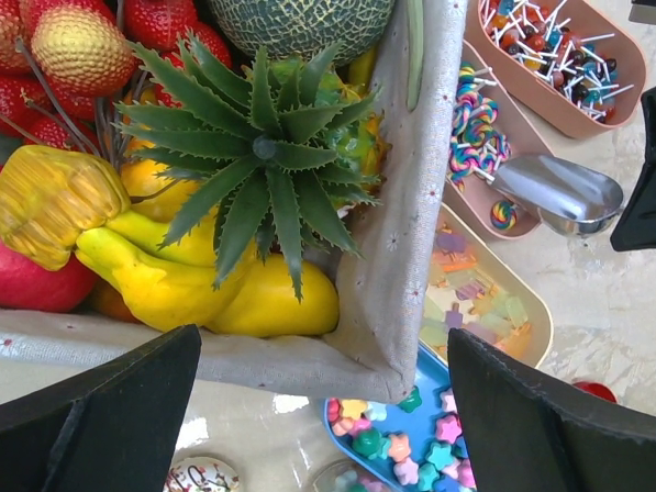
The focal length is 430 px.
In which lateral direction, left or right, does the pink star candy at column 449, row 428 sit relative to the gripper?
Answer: Right.
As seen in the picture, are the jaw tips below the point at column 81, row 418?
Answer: No.
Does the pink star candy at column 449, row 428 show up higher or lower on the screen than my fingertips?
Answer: Lower.
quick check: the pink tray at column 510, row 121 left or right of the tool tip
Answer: Right.
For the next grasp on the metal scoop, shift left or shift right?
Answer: Right.
